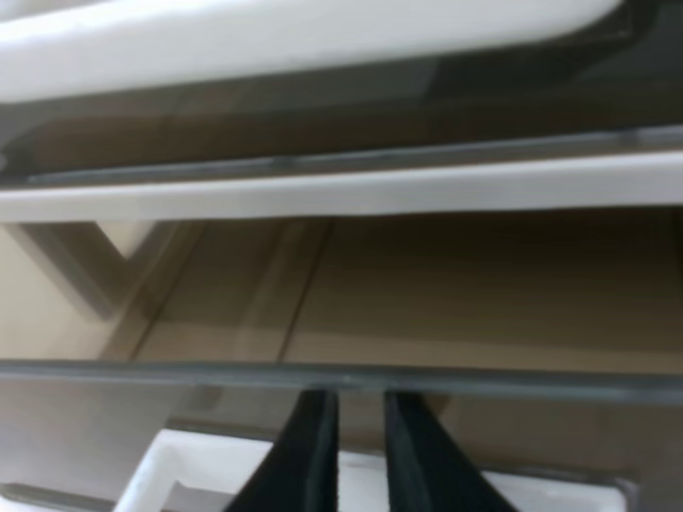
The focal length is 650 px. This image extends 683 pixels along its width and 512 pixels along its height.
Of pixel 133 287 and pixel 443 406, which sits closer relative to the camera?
pixel 443 406

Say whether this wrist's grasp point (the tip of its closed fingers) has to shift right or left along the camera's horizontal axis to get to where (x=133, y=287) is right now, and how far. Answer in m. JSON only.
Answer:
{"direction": "left", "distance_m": 0.088}

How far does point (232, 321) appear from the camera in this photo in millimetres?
242

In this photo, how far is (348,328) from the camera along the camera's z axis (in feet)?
0.743

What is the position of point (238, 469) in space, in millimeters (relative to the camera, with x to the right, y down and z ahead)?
(-24, 48, 147)

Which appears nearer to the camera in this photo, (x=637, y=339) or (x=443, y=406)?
(x=443, y=406)

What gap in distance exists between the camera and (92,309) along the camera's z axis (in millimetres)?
258

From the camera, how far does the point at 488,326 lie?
212mm

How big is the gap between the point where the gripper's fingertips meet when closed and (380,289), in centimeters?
11.6

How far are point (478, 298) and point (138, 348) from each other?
12.7 centimetres

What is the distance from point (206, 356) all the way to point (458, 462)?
0.159 metres

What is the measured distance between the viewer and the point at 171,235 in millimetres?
282

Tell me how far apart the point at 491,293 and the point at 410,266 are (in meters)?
0.032

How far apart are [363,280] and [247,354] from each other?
0.163 feet

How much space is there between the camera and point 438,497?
8.1 centimetres

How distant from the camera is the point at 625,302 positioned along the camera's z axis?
0.205m

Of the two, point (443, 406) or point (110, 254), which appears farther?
point (110, 254)

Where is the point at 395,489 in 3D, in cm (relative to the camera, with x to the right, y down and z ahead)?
(0.9, 3.8, 10.9)

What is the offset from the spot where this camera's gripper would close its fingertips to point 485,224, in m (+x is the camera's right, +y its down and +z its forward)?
(0.050, -0.042, 0.122)

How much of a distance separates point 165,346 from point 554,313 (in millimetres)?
138

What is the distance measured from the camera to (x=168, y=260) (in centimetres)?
27.4

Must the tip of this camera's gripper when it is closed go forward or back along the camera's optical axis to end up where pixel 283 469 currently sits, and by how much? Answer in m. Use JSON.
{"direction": "back", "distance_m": 0.032}

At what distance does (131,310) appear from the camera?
0.849 ft

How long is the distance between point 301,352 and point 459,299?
5.7cm

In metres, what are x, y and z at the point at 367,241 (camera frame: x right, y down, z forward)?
(0.009, -0.006, 0.251)
